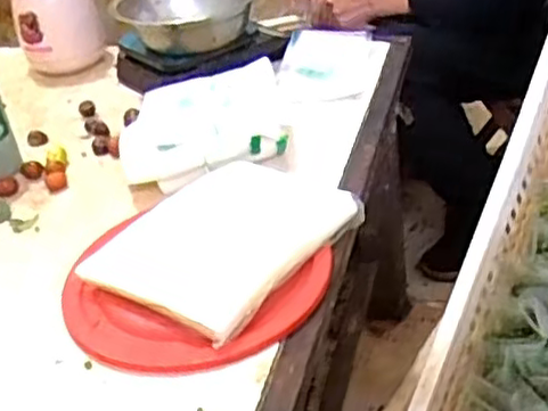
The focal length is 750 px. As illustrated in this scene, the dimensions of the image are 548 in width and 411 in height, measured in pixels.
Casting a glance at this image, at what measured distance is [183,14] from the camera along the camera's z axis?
1.081 m

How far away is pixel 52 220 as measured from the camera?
0.795m

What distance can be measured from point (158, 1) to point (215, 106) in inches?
11.93

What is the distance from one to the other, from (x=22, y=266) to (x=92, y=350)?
0.157 m

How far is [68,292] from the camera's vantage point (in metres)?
0.660

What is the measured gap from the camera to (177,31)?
0.941 m

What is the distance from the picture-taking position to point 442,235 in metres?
1.325

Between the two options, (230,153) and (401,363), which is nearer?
(230,153)

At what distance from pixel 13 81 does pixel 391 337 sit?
2.264 feet

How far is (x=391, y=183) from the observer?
107.8 centimetres

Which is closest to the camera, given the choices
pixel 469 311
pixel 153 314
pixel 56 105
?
pixel 153 314

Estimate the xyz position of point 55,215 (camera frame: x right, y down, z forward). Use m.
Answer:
(-0.226, 0.011, 0.803)

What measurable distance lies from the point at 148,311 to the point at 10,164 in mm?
337

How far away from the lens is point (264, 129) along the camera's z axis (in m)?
0.850

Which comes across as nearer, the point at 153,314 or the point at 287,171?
the point at 153,314

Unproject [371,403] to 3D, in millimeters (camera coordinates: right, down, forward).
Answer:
(144, 292, 1104)

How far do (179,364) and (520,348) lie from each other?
0.309 m

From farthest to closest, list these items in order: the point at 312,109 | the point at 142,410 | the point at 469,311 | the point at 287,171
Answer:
the point at 312,109, the point at 287,171, the point at 469,311, the point at 142,410

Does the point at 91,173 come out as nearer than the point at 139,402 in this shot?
No

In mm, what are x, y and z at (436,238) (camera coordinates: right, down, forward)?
(291, 59, 1329)

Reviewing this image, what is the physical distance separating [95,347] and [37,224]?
22.4 centimetres

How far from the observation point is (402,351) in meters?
1.151

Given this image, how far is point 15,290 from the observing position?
0.700 metres
